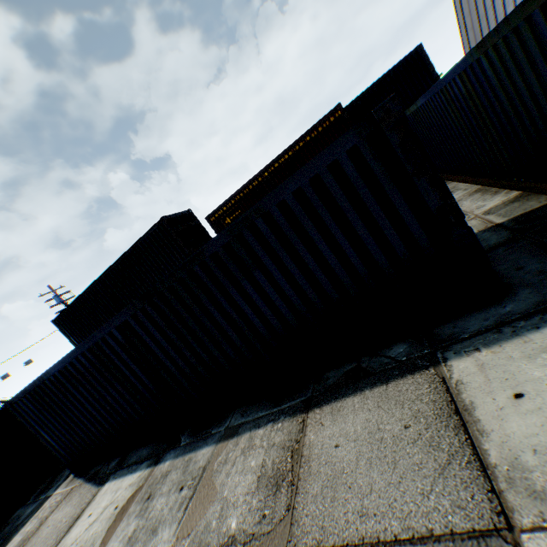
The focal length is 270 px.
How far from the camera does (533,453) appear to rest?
2148 mm

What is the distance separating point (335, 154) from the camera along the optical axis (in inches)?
144

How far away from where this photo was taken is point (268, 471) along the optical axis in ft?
12.1

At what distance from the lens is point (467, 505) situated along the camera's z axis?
213 cm

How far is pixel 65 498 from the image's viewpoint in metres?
7.32

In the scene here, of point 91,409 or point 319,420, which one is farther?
point 91,409

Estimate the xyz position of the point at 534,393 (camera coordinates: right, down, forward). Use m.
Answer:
(2.38, 1.10, 2.50)

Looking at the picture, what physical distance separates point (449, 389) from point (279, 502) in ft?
7.73

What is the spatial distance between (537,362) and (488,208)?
4.81 m

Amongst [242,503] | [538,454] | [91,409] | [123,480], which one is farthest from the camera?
[91,409]

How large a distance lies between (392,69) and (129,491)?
2364 cm

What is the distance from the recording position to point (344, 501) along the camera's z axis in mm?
2742

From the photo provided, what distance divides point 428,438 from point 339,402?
136 centimetres

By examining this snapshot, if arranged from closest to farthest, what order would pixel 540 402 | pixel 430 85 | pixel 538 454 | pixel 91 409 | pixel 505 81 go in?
pixel 538 454
pixel 540 402
pixel 505 81
pixel 91 409
pixel 430 85

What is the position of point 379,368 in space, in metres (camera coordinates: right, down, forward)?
(1.57, 1.40, 4.03)

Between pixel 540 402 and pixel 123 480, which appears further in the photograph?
pixel 123 480

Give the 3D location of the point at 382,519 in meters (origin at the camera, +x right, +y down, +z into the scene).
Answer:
(0.96, 2.16, 2.41)

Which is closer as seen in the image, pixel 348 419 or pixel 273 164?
pixel 348 419

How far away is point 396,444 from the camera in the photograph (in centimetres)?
291

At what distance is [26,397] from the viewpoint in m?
7.80

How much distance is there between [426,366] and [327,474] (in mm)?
1791

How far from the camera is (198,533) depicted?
11.6 feet

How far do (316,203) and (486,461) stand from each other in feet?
10.8
